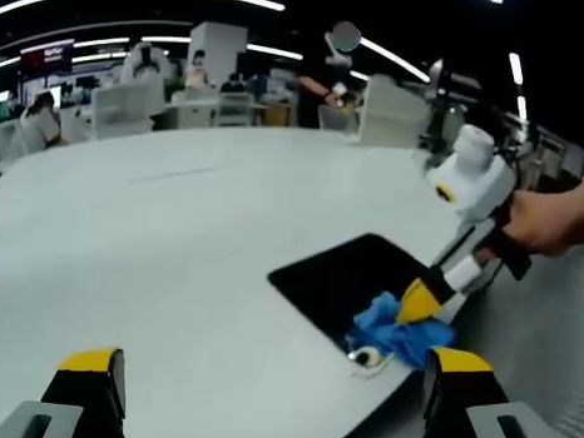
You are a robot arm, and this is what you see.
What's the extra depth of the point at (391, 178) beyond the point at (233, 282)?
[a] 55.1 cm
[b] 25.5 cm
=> [a]
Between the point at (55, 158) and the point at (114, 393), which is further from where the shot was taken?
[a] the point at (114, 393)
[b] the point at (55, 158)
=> [b]
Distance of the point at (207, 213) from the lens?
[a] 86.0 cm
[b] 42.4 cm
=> [b]
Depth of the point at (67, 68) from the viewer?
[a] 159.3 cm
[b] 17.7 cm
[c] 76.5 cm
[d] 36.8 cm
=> [a]
